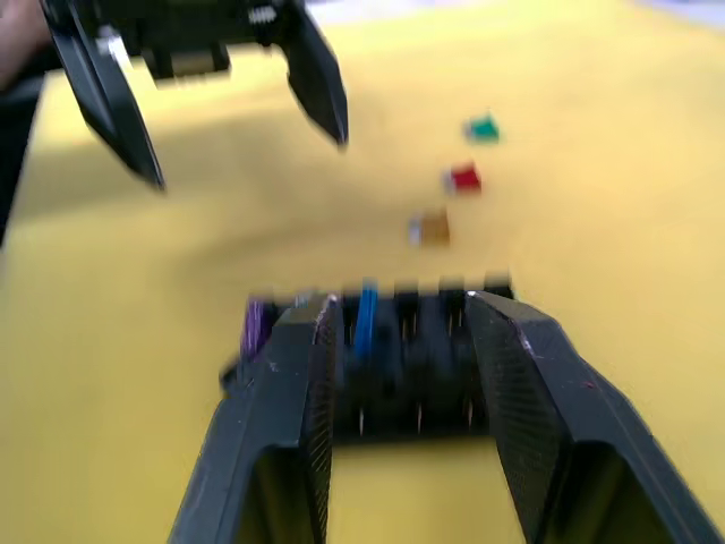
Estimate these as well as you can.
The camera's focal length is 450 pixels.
What depth does the camera see point (399, 210) at? A rough figure will do.
Answer:
23 cm
Need to know the nearer one: point (384, 232) or point (395, 399).
Answer:
point (395, 399)
how far is it point (384, 232) to point (399, 210)
A rough figure will do.
Answer:
2 cm
Judging from the image, how far is point (402, 229) from point (272, 285)? A rough figure will do.
Answer:
7 cm
From this vantage point, how far off is point (331, 307)? A rough figure will do.
Answer:
9 cm
Work out how far point (331, 307) is from point (395, 399). A rough figure will do.
Answer:
5 cm
